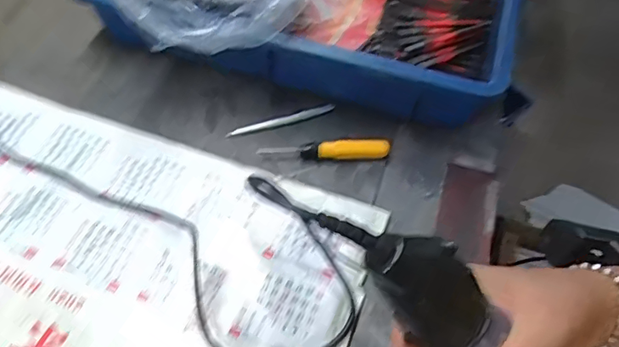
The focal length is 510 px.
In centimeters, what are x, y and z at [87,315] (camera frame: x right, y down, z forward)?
(-17.8, 11.4, 40.2)

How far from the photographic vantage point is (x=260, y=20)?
44.4 centimetres

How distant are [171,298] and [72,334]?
0.081 metres

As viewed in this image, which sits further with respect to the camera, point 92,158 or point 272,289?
point 92,158

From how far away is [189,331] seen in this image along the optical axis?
39.9 centimetres

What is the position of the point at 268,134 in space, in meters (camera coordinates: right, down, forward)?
(-0.041, -0.039, 0.504)

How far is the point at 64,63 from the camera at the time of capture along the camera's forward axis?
0.535m

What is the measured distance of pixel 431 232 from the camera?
454 millimetres

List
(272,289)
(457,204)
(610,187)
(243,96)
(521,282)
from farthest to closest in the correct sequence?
1. (610,187)
2. (243,96)
3. (457,204)
4. (272,289)
5. (521,282)

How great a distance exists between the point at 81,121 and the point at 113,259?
0.503 feet

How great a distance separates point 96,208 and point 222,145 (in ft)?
0.428

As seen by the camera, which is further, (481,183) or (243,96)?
(243,96)

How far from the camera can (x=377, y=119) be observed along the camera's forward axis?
0.512 metres

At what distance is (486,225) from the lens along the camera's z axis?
0.445 m

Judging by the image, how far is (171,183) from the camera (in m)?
0.469

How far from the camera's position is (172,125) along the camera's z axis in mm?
501

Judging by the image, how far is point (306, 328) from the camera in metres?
0.399

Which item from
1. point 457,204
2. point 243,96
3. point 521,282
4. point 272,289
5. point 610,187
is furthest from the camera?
point 610,187

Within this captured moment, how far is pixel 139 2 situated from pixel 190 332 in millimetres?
283

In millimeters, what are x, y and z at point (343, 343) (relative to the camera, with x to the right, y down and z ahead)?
(26, 130, 390)

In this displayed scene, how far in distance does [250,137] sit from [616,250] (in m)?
0.318

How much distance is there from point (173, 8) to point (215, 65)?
2.98 inches

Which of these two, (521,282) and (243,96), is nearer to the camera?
(521,282)
